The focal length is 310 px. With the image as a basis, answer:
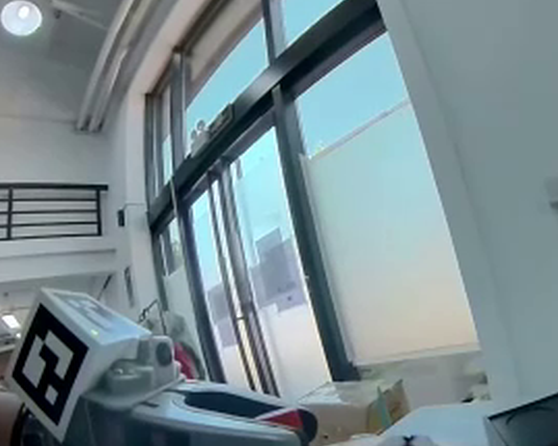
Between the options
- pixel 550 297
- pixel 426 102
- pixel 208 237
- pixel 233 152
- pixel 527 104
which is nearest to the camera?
pixel 550 297

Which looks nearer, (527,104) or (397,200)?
(527,104)

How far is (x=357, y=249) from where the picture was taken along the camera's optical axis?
5.215ft

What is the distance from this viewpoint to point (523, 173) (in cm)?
71.9

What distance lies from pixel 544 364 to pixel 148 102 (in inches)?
195.71

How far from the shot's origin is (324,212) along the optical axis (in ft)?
5.877

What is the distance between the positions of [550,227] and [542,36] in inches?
24.32

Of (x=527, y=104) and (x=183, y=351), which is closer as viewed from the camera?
(x=527, y=104)

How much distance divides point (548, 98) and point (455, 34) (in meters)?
0.422

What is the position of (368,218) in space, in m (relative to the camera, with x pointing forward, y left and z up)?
(1.548, -0.434, 0.029)

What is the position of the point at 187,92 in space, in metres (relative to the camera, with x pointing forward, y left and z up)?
(3.631, 1.041, 1.408)

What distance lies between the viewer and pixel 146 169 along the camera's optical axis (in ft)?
13.507

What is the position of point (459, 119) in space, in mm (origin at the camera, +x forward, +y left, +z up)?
(896, -545, 362)

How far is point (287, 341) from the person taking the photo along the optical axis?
1985 mm

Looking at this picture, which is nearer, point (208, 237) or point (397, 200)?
point (397, 200)

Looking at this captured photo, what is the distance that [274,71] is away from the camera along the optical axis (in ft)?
6.814

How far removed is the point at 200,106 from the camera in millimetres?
3260

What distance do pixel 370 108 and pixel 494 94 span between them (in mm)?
831

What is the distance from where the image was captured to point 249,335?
88.37 inches

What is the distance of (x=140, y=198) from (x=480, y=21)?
12.613ft

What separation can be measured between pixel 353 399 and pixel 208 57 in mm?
3446

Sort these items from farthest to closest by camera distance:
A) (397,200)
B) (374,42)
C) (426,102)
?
(374,42), (397,200), (426,102)

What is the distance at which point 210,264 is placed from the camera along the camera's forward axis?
108.49 inches
